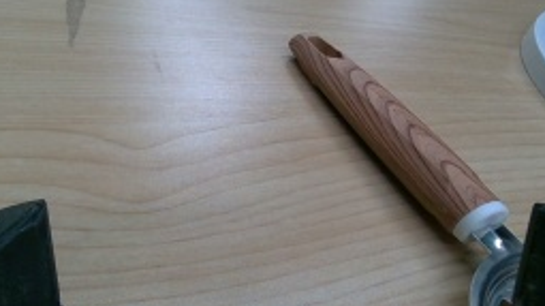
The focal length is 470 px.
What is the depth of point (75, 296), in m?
0.125
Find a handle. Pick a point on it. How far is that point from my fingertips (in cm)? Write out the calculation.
Where the fingertips would meet: pixel (277, 240), depth: about 11.4 cm
Handle: pixel (422, 161), depth: about 16.3 cm
Forward = object depth - fingertip depth = 16.3 - 11.4 = 4.9 cm
Right of the fingertips: about 5.5 cm
Down from the fingertips: about -2.4 cm
Total distance = sqrt(forward^2 + right^2 + down^2) = sqrt(4.9^2 + 5.5^2 + (-2.4)^2) = 7.7 cm
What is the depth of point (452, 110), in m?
0.219
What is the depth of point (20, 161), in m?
0.152
